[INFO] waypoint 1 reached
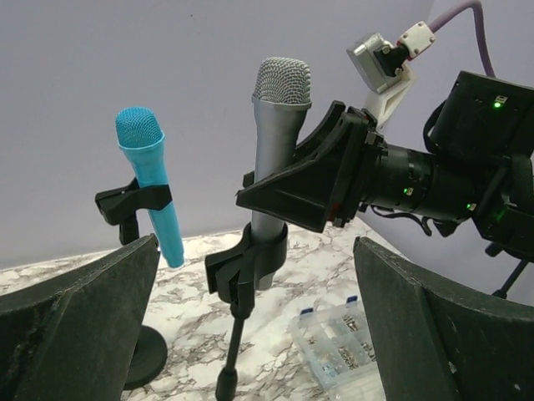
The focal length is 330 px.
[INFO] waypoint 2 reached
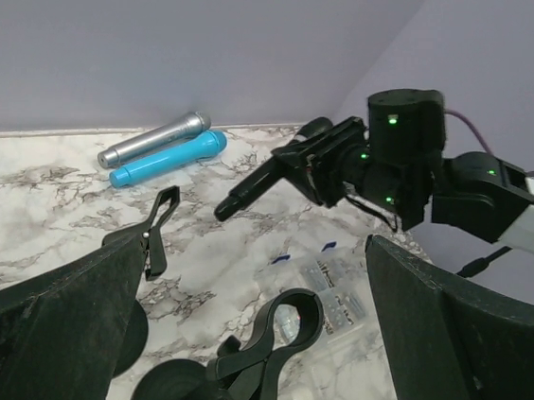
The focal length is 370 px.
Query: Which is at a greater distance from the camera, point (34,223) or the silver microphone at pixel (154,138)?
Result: The silver microphone at pixel (154,138)
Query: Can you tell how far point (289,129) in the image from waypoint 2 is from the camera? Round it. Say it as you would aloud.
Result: Thirty-six inches
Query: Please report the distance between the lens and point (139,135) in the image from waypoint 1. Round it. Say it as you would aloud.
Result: Thirteen inches
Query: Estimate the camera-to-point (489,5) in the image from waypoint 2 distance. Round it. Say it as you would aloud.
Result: Twenty-nine inches
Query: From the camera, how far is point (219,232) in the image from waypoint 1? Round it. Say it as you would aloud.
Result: Thirty-four inches
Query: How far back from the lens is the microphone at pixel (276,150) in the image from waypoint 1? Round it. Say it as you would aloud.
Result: Eleven inches
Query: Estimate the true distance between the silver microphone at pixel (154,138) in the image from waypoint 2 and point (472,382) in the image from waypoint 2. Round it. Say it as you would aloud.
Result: Twenty-four inches
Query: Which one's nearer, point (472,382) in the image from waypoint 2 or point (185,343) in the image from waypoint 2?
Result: Point (472,382) in the image from waypoint 2
